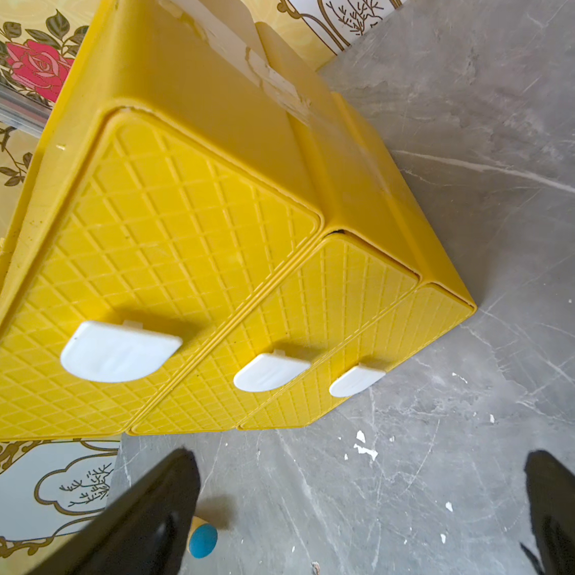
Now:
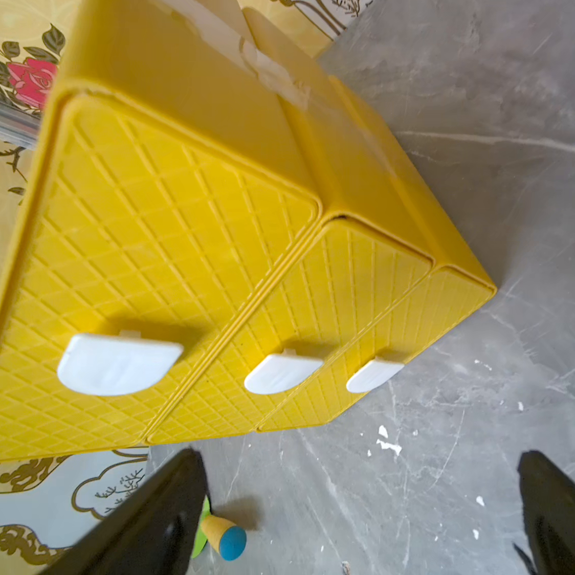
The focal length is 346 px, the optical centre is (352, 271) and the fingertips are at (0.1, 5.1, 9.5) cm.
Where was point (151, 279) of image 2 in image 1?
[160, 274]
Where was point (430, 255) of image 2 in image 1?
[417, 271]
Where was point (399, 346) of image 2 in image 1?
[382, 354]
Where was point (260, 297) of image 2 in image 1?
[258, 299]
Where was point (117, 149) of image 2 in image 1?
[149, 158]
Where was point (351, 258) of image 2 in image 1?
[346, 269]
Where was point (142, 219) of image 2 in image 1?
[161, 220]
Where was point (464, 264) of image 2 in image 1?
[448, 281]
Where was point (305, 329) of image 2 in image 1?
[296, 332]
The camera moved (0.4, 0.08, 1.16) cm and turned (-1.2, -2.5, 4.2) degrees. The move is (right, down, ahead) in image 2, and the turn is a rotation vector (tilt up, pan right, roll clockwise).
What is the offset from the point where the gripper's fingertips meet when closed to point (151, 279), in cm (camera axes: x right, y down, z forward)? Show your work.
In image 1: (160, 274)
Lens distortion: small
Without the rotation = (160, 274) rotated by (1.2, 2.5, -4.2) degrees = (180, 280)
Shift in x = 180 - 151 = 29 px
Pixels from centre = 180 - 352 = -172 px
Depth = (focal length × move right - pixels from centre × move ahead) / shift = (346 × 0.4 - (-172) × 1.16) / 29 = (138.4 - (-199.52)) / 29 = 337.92 / 29 = 11.7 cm
Right of the camera = (x - centre x) × depth / focal length = (151 - 352) × 11.7 / 346 = -6.8 cm
Down from the camera = (y - centre y) × depth / focal length = (279 - 271) × 11.7 / 346 = 0.3 cm
Offset = (right, down, depth) - fingertips = (-6.8, 0.3, 11.7) - (0.1, 5.1, 9.5) = (-6.9, -4.8, 2.2) cm
Between the fingers? no
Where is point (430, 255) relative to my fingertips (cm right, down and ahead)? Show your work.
In image 1: (417, 271)
Lens distortion: small
Without the rotation = (417, 271) rotated by (1.2, 2.5, -4.2) degrees = (432, 258)
Shift in y = 258 - 255 = 3 px, too small to triangulate
Depth by eye ≈ 16.8 cm
Right of the camera = (x - centre x) × depth / focal length = (430 - 352) × 16.8 / 346 = 3.8 cm
Down from the camera = (y - centre y) × depth / focal length = (255 - 271) × 16.8 / 346 = -0.8 cm
Offset = (right, down, depth) - fingertips = (3.8, -0.8, 16.8) - (0.1, 5.1, 9.5) = (3.7, -5.9, 7.3) cm
Between the fingers? no
